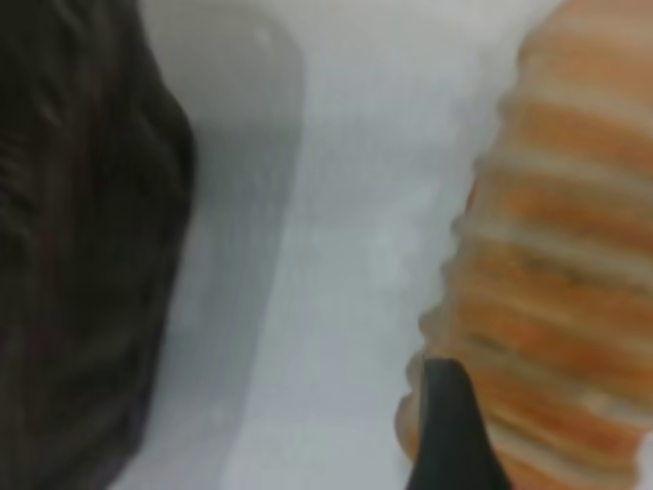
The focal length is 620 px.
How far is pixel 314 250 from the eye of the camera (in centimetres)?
20.7

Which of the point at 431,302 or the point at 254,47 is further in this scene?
the point at 254,47

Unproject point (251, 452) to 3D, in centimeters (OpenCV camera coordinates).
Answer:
(-2.3, 6.7, 20.6)

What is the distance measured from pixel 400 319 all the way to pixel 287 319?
0.038 meters

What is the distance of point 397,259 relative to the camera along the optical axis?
0.649 ft

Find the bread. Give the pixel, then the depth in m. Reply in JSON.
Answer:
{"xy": [556, 255], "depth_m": 0.147}

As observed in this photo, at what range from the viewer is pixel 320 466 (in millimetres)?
199

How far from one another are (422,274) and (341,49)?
8.1 cm

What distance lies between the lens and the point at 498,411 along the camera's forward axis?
0.474 ft

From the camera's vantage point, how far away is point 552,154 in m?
0.151

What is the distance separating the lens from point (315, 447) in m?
0.200

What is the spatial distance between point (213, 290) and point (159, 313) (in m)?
0.020

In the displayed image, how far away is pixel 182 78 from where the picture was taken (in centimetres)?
22.8

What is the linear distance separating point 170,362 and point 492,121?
0.441 feet

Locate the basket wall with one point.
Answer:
(82, 235)

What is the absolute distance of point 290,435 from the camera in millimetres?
203

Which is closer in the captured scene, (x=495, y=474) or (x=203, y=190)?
(x=495, y=474)

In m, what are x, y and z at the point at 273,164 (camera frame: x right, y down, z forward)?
(-0.016, -0.029, 0.214)

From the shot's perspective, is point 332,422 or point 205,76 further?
point 205,76
